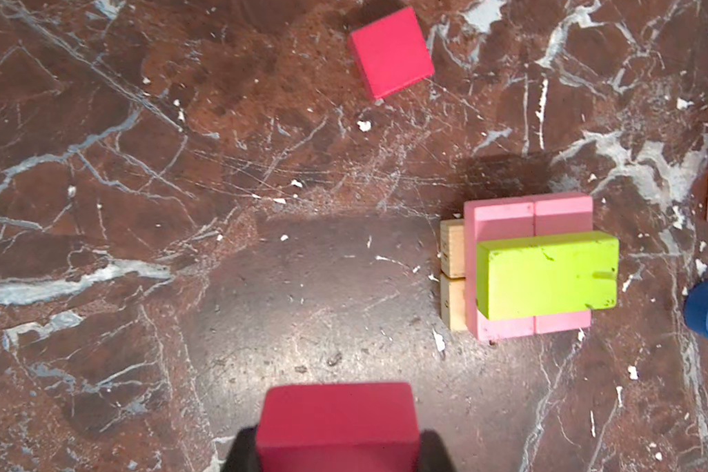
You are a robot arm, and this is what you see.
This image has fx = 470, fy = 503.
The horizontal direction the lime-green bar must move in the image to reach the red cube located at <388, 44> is left.
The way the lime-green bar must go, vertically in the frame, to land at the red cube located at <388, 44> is up.
